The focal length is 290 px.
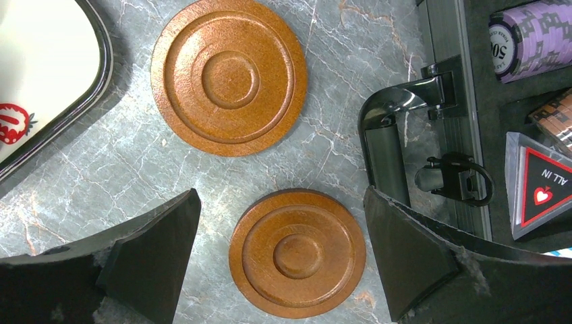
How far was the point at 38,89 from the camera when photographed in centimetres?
20.9

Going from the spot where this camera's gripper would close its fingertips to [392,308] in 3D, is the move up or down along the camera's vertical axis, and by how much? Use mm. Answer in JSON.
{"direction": "down", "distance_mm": 40}

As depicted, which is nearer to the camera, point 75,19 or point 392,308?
point 392,308

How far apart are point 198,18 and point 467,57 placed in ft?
0.559

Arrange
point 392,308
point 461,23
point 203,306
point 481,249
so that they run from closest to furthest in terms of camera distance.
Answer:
point 481,249 → point 392,308 → point 461,23 → point 203,306

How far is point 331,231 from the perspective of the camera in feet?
0.752

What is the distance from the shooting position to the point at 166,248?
0.106 metres

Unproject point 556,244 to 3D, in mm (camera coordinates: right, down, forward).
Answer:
(177, 53, 189)

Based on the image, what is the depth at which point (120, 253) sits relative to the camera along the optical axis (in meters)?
0.076

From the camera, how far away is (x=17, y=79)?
0.208 meters

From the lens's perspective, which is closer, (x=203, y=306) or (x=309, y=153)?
(x=309, y=153)

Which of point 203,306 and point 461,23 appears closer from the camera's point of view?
point 461,23

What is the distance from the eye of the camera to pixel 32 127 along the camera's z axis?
21.4 centimetres

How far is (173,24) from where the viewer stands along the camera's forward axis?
0.644 ft

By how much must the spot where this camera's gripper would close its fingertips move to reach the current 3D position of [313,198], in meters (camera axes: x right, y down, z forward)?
(0.024, 0.011, 0.073)

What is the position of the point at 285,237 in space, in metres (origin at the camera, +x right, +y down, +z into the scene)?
(0.001, 0.060, 0.232)

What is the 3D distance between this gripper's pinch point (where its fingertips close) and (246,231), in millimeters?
90

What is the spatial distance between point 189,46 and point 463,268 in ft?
0.660

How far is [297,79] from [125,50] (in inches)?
4.99

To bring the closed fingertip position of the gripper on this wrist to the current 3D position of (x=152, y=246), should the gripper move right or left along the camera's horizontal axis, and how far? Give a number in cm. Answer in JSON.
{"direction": "left", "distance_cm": 4.2}

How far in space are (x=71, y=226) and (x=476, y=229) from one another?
0.303m

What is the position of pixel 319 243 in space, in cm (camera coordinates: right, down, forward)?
(2.8, 6.4, 23.3)

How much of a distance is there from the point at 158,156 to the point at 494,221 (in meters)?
0.238

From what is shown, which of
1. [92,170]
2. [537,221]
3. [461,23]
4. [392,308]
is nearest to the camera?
[392,308]

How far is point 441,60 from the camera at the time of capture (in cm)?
18.7

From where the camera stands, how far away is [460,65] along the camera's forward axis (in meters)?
0.169
